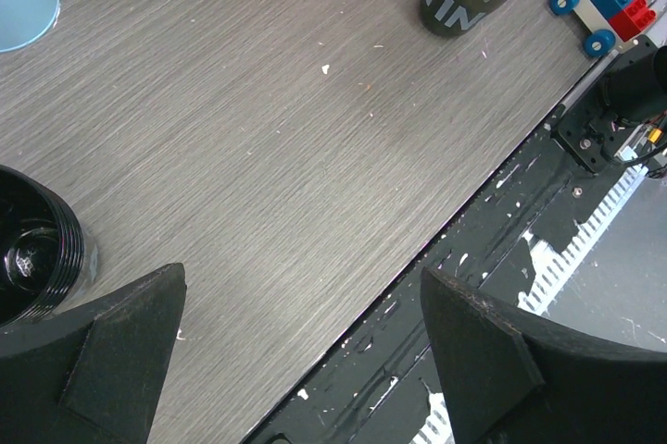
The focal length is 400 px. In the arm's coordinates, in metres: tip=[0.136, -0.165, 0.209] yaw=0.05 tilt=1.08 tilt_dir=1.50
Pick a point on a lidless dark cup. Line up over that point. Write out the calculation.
Lidless dark cup: pixel (6, 250)
Where the gripper would land: (255, 290)
Gap right in the image ≈ -0.175 m
Gap up in the image ≈ 0.025 m
Image right, in the arm's axes = (cos(yaw), sin(yaw)) = (cos(0.05), sin(0.05)) = (0.999, 0.050)
Image up, in the arm's axes = (-sin(yaw), cos(yaw)) = (-0.050, 0.999)
Move = gap right × image right + gap up × image up = -0.175 × (0.999, 0.050) + 0.025 × (-0.050, 0.999) = (-0.176, 0.016) m
Goal = tip + move = (0.136, -0.165) + (-0.176, 0.016) = (-0.040, -0.149) m
Length of the move = √((-0.176)² + 0.016²) = 0.177 m
Lined up already (within 0.02 m)? 0.177 ≥ 0.02, so no
